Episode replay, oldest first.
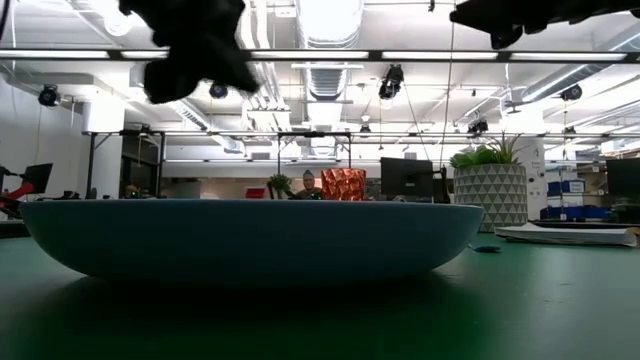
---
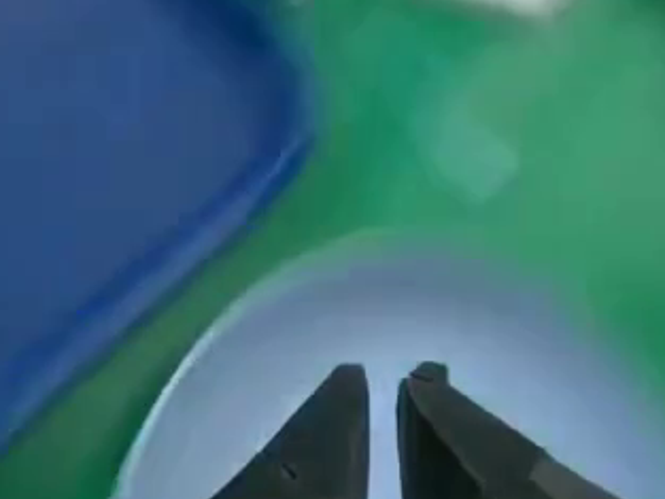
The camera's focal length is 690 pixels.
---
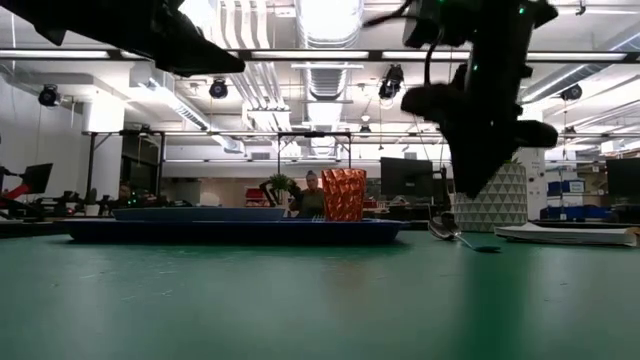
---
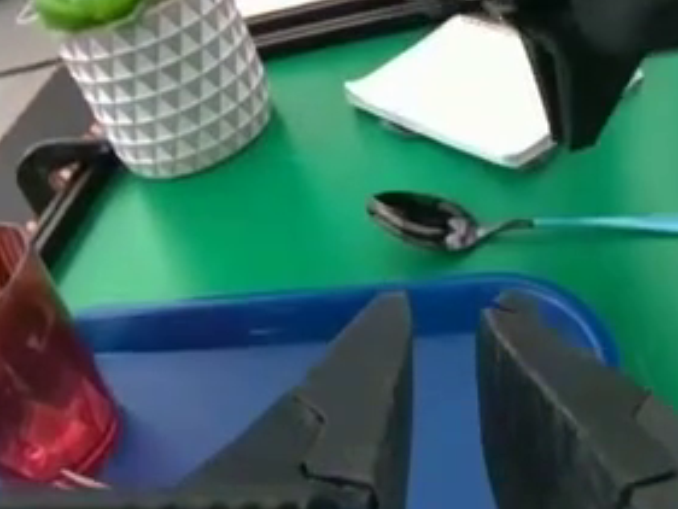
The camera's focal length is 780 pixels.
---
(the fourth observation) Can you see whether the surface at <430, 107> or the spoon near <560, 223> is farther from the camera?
the surface at <430, 107>

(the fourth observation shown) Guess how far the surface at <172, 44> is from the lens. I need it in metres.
approximately 0.587 metres

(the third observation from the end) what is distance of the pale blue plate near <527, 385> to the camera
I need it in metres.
approximately 0.320 metres

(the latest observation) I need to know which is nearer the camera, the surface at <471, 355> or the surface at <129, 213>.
the surface at <471, 355>

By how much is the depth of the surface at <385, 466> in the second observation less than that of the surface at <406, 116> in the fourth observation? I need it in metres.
0.323 metres

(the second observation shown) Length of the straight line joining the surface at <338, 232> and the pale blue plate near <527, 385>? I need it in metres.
approximately 0.113 metres

